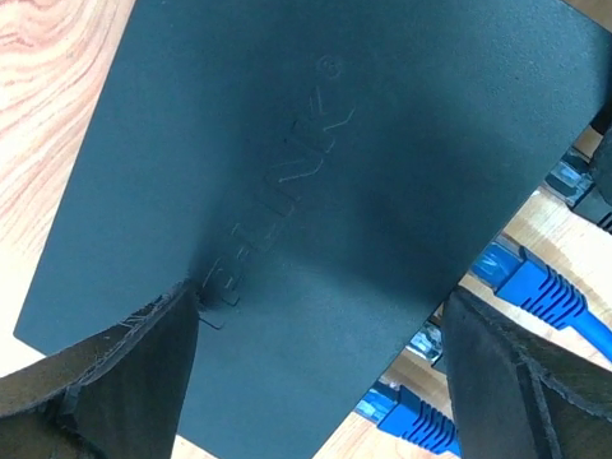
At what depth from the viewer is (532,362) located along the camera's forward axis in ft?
0.29

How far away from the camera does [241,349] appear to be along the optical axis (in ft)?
0.51

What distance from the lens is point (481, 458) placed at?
0.11m

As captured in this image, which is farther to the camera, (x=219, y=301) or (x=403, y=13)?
(x=219, y=301)

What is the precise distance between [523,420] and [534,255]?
0.07 meters

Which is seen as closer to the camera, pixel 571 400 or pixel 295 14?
pixel 571 400

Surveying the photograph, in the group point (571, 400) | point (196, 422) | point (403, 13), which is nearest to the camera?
point (571, 400)

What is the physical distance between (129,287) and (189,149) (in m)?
0.05

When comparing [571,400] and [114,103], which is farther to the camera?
[114,103]

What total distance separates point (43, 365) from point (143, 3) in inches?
3.14

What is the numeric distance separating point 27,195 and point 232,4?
0.11 m

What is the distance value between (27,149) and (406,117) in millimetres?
123

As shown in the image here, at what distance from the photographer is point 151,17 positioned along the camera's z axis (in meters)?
0.12

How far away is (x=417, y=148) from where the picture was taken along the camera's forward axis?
0.12 meters

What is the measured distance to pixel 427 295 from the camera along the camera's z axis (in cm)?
13.7

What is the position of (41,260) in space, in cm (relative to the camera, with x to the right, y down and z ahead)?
(-7.5, 0.9, 15.9)

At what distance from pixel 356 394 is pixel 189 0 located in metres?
0.11

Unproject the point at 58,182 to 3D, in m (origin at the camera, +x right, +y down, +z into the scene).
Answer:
(-0.079, -0.015, 0.179)

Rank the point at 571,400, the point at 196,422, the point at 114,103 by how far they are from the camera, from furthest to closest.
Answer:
1. the point at 196,422
2. the point at 114,103
3. the point at 571,400

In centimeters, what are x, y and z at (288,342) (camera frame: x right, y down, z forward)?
(-0.5, 3.1, 15.1)

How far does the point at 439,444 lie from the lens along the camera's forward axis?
0.17 m

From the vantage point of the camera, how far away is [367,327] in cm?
14.4

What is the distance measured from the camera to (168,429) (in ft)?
0.39
